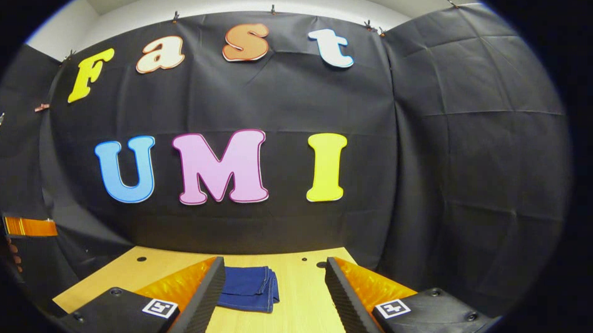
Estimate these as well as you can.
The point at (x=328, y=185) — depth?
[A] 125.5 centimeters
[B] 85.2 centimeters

[B]

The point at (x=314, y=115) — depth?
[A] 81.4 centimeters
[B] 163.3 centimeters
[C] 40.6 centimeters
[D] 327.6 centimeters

[A]

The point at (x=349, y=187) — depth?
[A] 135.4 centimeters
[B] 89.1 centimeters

[B]

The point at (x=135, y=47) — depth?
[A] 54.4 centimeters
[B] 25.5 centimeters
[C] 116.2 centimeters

[A]

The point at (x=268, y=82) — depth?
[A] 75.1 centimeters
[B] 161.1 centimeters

[A]

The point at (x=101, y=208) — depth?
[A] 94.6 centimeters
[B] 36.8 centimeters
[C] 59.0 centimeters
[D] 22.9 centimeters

[C]

